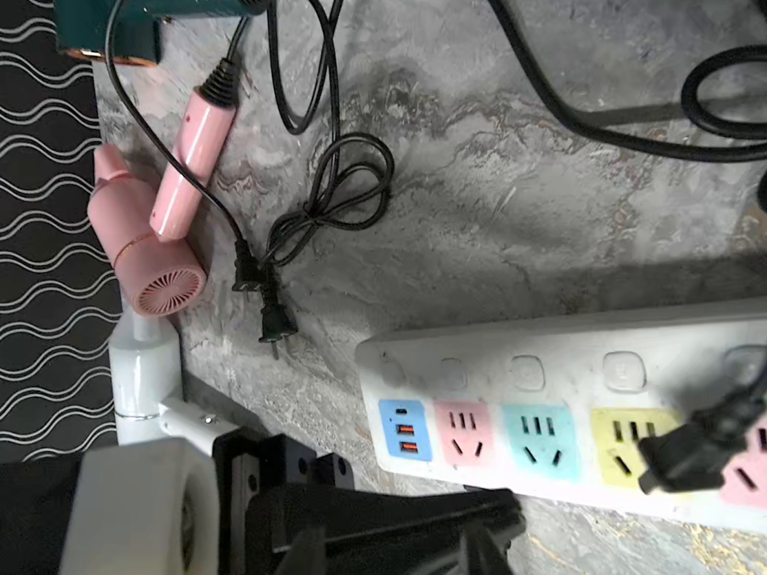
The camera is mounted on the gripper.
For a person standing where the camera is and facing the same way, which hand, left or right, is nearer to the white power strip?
right

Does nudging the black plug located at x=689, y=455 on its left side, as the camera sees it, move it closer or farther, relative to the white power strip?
farther

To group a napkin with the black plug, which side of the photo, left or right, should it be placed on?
right

